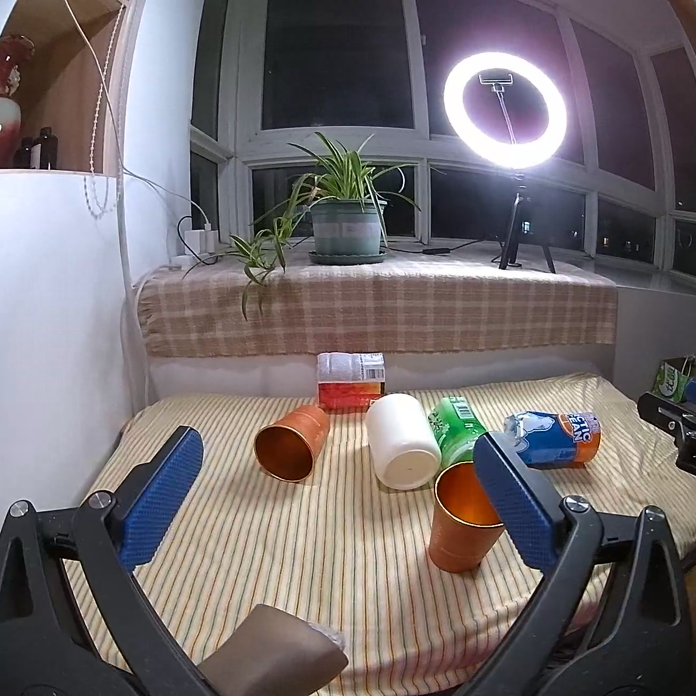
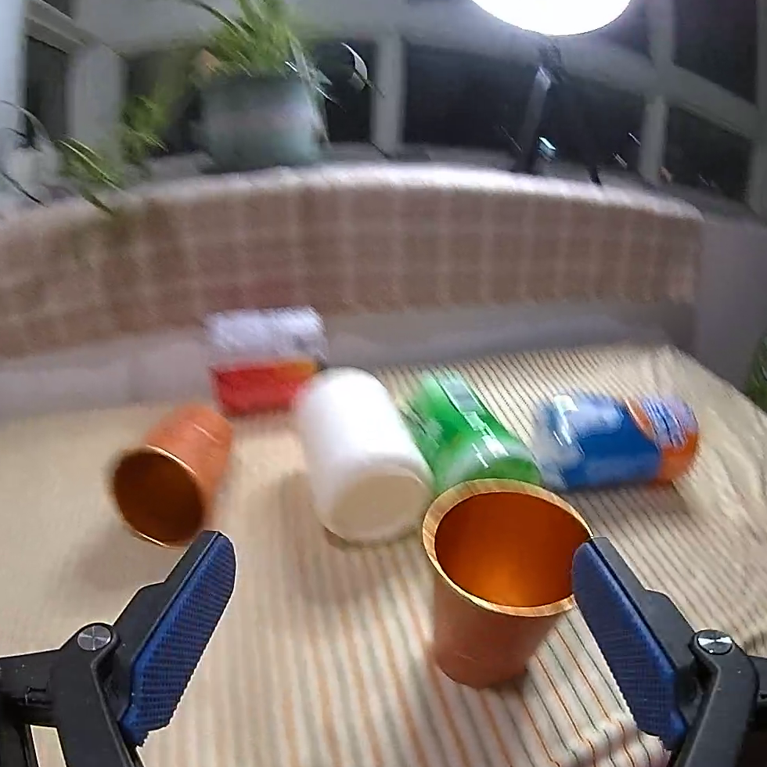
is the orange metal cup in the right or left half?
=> left
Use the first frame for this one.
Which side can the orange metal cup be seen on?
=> right
